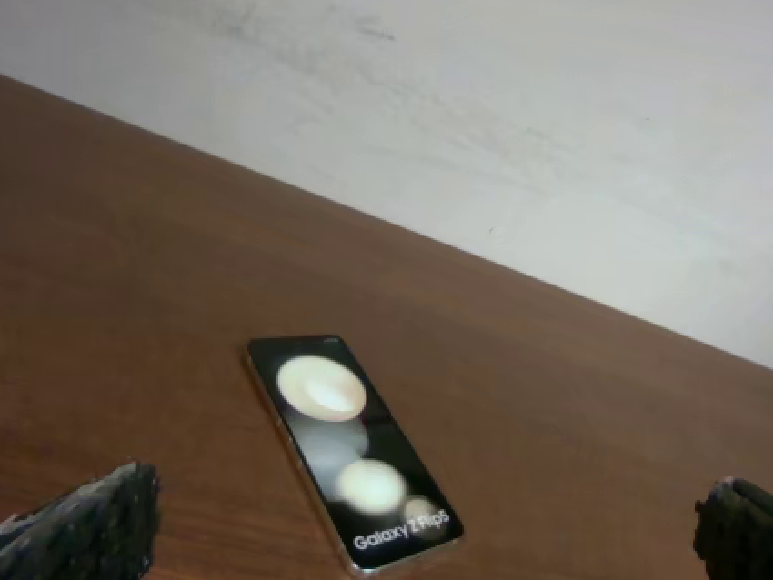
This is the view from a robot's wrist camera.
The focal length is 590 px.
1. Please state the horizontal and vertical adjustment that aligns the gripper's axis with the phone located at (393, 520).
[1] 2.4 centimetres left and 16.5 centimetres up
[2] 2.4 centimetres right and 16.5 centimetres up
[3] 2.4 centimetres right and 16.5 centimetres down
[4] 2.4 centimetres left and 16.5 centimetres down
4
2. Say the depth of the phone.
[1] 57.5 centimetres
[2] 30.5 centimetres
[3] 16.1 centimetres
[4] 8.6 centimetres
2
